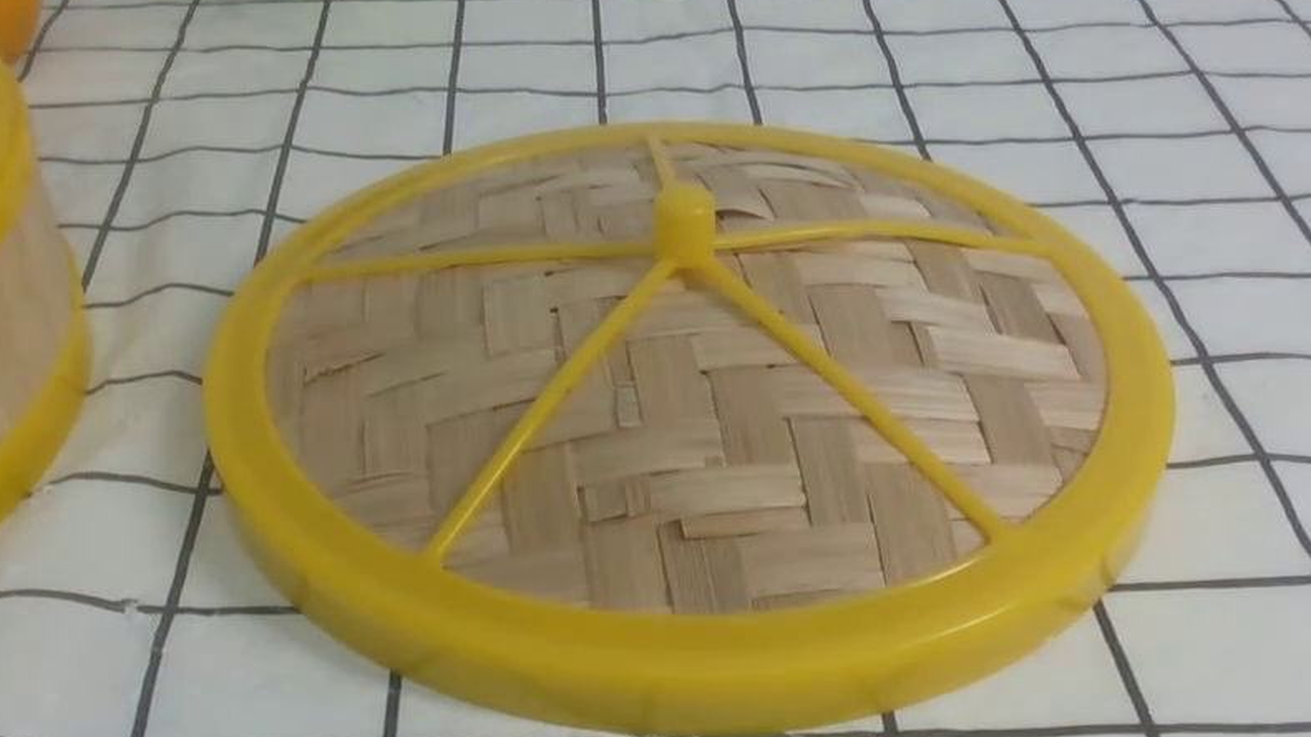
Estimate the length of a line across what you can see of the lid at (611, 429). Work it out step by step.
Actual span ~ 20.9 cm
Endpoints: (208, 429), (1174, 429)
Span in the image = 1174 - 208 = 966 px
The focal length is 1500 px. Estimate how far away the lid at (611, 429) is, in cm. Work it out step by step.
Depth = focal length * actual span / span in the image = 1500 * 20.9 / 966 = 32.5 cm
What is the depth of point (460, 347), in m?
0.335
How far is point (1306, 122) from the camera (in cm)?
45.9
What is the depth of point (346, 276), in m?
0.372
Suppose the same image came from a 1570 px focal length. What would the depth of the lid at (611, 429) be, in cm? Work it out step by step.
Depth = focal length * actual span / span in the image = 1570 * 20.9 / 966 = 34.0 cm
